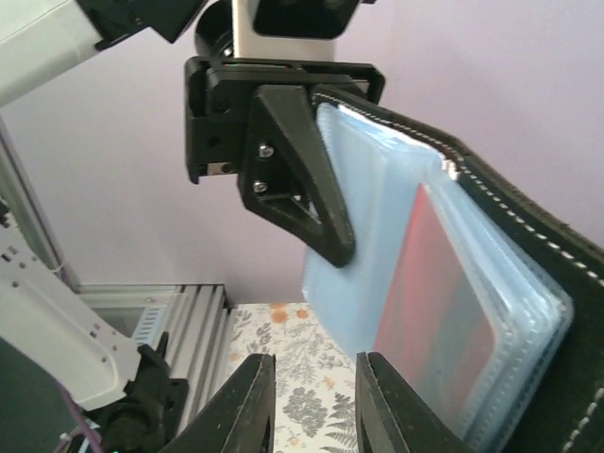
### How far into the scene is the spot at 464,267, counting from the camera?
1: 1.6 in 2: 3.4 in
2: 3.4 in

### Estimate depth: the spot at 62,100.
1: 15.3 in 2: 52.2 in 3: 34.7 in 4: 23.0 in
4: 23.0 in

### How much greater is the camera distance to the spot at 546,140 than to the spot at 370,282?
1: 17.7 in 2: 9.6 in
1: 17.7 in

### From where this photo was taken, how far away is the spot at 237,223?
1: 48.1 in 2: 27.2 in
2: 27.2 in

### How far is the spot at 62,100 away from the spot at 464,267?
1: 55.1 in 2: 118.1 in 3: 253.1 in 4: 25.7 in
4: 25.7 in

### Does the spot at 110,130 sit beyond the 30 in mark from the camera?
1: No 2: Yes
1: No

